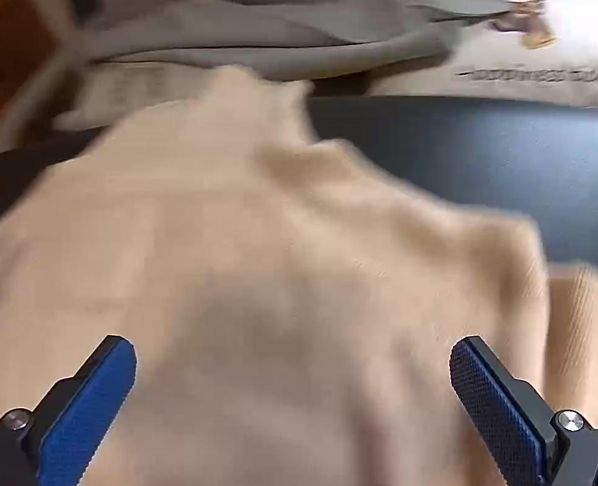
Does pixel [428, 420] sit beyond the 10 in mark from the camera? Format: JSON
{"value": false}

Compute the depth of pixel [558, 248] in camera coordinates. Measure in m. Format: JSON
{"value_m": 0.18}

